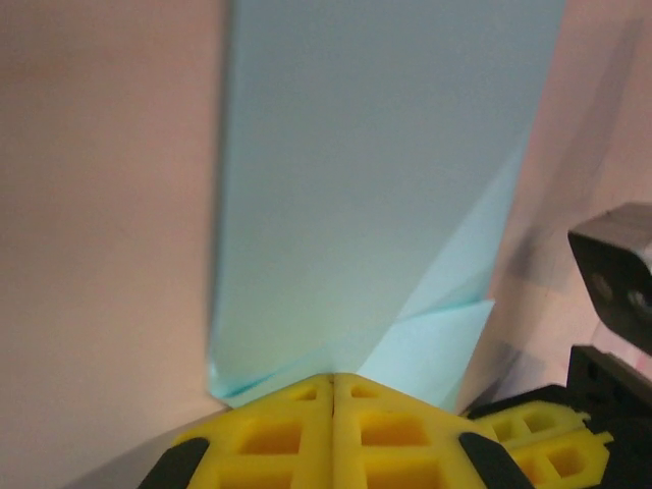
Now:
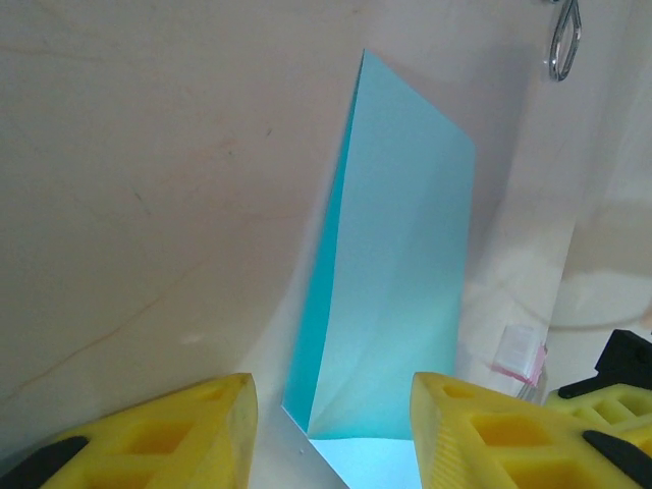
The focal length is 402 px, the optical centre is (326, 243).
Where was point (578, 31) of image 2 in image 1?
out of view
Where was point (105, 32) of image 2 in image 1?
out of view
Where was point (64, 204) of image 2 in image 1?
out of view
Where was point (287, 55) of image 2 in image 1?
out of view
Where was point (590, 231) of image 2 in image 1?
out of view
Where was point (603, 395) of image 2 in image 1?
moved
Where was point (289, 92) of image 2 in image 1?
out of view
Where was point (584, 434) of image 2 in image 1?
on the gripper
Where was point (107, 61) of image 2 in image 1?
out of view
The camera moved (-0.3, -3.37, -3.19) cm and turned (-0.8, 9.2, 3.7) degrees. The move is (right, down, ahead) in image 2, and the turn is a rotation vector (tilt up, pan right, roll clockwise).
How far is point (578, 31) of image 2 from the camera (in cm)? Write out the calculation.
Match in image 1: out of view, so can't triangulate
Depth by eye ≈ 27.4 cm
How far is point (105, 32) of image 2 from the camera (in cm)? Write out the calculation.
Match in image 1: out of view, so can't triangulate
Depth by eye ≈ 5.8 cm
